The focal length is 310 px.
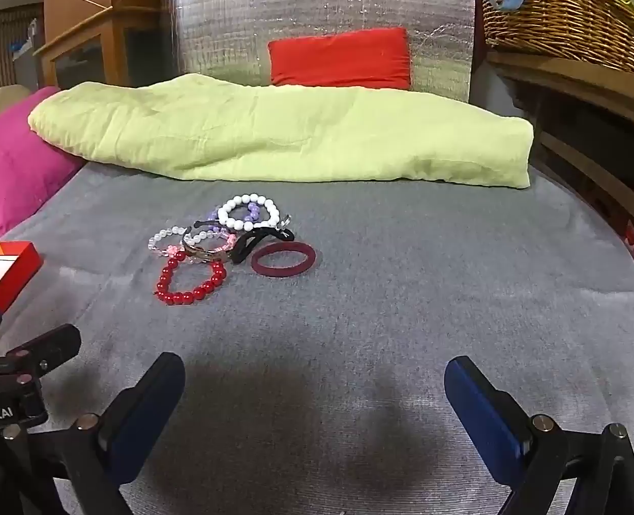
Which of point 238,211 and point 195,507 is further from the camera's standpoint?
point 238,211

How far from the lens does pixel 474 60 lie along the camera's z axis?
72.4 cm

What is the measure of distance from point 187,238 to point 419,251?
0.747ft

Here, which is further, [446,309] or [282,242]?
[282,242]

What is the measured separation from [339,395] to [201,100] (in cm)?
49.2

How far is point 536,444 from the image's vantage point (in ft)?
0.18

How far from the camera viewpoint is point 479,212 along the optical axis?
0.34m

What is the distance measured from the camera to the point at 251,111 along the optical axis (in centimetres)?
41.5

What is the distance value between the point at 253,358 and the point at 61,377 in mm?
156

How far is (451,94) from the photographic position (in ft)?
2.60

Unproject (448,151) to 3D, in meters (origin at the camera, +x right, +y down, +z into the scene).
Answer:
(0.172, -0.140, 0.368)

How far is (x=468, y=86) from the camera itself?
0.76 m

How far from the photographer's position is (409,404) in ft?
0.52

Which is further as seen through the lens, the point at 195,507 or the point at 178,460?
the point at 178,460

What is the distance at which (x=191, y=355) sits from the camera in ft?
0.62

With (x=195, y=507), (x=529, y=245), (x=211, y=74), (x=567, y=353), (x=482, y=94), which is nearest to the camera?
(x=195, y=507)

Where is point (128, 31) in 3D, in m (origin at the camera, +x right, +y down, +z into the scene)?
(-0.594, -0.727, 0.663)

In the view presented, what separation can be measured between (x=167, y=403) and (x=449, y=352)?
0.17 m

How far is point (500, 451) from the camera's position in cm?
6.3

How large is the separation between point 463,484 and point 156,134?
0.51 meters

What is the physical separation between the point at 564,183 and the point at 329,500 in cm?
97.7

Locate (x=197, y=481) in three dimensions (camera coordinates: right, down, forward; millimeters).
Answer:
(-61, 115, 122)

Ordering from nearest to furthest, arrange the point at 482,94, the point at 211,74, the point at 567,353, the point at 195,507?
the point at 195,507, the point at 567,353, the point at 482,94, the point at 211,74
